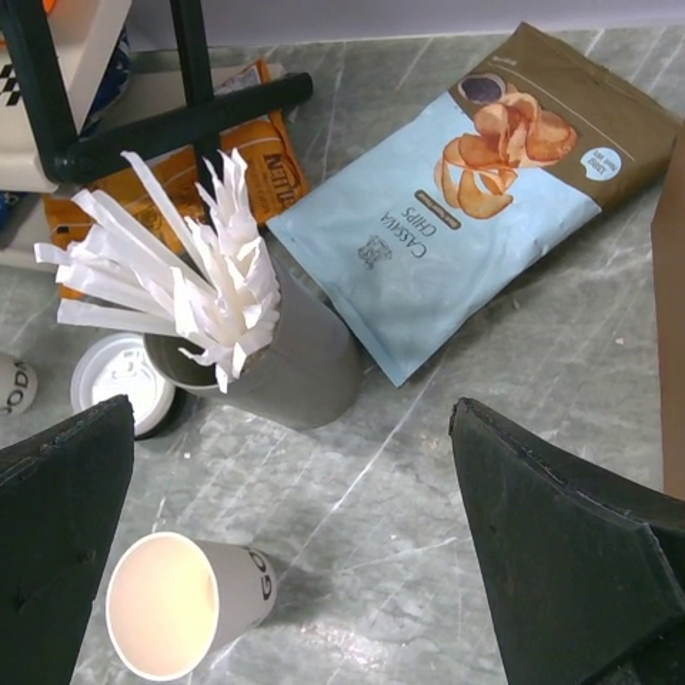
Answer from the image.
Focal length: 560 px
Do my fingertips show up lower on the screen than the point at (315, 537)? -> No
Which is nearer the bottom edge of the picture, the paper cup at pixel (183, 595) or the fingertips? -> The paper cup at pixel (183, 595)
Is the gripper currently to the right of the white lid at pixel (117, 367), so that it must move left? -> Yes
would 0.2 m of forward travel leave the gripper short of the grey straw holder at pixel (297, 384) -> No
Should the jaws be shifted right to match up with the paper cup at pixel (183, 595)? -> No
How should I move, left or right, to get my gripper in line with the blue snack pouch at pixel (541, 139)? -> Right
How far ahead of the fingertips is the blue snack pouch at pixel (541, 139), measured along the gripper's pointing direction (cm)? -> 30.7 cm
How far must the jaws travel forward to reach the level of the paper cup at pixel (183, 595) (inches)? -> 1.4 in
